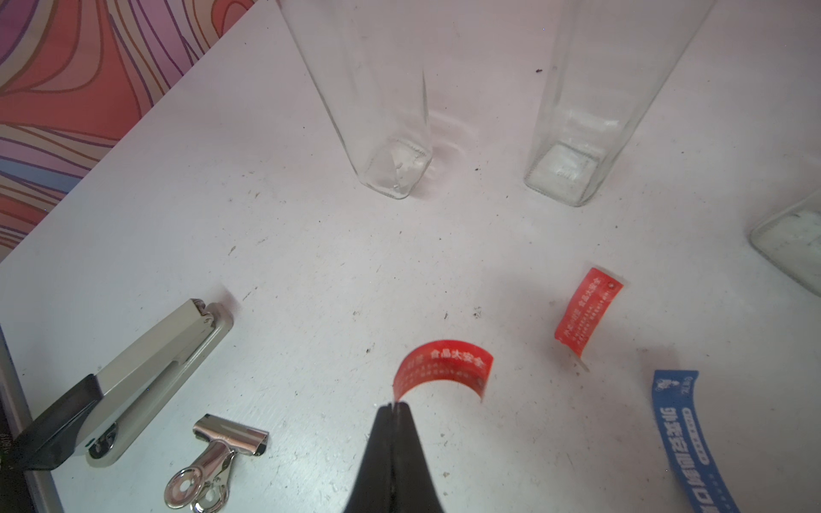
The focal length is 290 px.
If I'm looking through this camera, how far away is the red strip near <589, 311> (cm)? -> 20.2 centimeters
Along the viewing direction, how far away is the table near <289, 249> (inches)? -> 11.3 inches
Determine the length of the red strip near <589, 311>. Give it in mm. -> 55 millimeters
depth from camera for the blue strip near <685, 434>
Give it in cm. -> 16.6 centimeters
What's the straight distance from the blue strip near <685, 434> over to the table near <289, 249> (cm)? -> 31.6 centimeters
